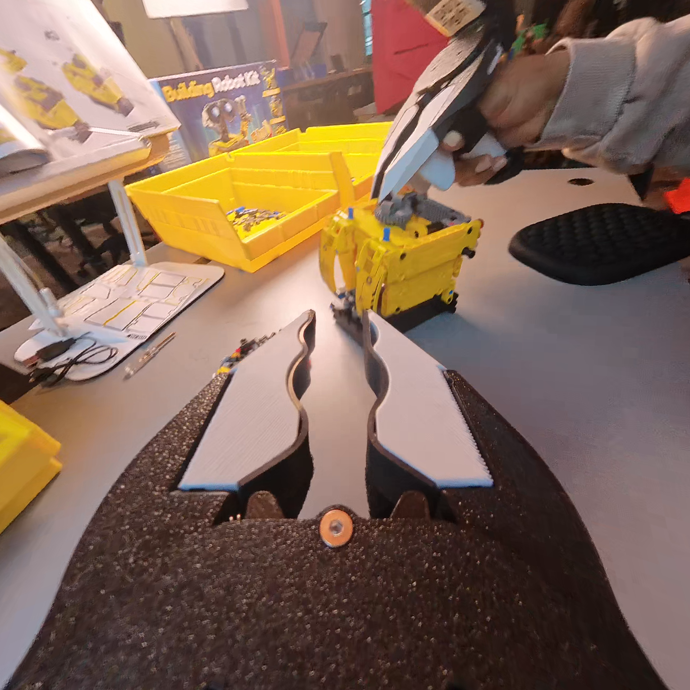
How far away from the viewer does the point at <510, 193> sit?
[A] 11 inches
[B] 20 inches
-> [B] 20 inches
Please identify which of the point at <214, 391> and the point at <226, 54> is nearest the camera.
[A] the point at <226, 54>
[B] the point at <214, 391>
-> [B] the point at <214, 391>
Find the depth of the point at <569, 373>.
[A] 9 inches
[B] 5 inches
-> [A] 9 inches
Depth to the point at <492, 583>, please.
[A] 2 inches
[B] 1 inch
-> [A] 2 inches
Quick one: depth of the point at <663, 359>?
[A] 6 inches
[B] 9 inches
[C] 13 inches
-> [B] 9 inches
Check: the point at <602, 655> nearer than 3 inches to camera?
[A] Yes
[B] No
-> [A] Yes
